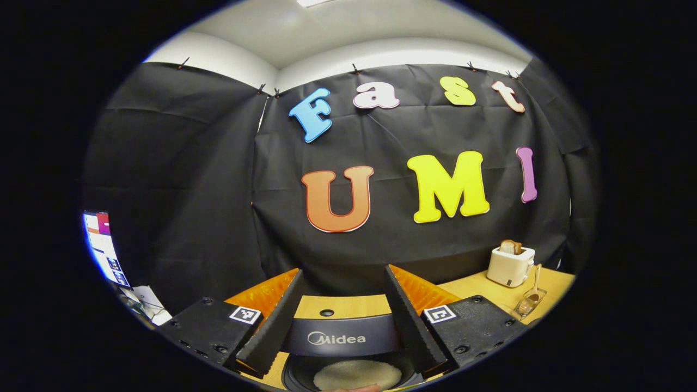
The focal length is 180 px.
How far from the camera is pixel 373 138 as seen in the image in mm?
680

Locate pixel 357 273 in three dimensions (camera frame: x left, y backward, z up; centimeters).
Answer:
(-4.0, -62.6, -33.6)

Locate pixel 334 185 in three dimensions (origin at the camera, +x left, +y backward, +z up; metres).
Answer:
(0.051, -0.691, 0.055)

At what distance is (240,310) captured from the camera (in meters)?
0.058

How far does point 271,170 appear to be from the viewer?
2.475ft

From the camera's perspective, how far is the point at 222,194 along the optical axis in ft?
2.042

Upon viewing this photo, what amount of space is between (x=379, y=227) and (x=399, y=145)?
1.220ft

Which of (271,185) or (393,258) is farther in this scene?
(271,185)

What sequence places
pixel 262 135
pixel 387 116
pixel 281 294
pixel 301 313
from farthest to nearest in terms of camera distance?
pixel 262 135 > pixel 387 116 > pixel 301 313 > pixel 281 294

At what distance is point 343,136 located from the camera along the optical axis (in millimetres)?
722

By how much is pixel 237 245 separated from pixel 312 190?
1.477 ft

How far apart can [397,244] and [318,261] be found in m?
0.323

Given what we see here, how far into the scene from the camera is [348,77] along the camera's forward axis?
73.9 cm

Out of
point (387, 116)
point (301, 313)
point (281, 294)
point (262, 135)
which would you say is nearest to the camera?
point (281, 294)

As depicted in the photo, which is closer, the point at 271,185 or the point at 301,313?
the point at 301,313

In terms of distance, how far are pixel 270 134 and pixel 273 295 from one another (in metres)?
0.922

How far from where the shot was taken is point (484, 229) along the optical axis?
0.524 metres

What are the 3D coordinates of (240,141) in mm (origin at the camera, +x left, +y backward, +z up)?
(546, -718, 330)

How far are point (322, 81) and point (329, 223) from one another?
0.884 metres

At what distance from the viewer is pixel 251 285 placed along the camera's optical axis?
62.5 centimetres

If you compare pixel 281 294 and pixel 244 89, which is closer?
pixel 281 294

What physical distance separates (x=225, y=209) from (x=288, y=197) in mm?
304

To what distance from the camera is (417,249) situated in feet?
1.919
